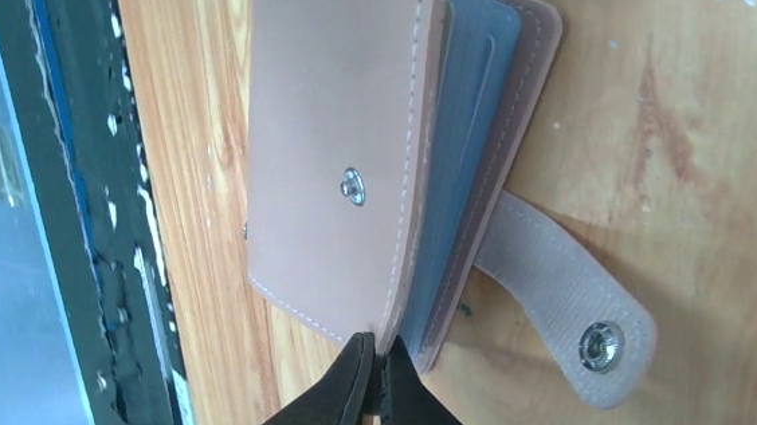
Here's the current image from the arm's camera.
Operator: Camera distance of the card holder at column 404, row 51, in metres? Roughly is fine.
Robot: 0.13 metres
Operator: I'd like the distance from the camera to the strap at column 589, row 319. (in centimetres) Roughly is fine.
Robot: 13 centimetres
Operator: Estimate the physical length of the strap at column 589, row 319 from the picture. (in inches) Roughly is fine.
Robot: 2 inches
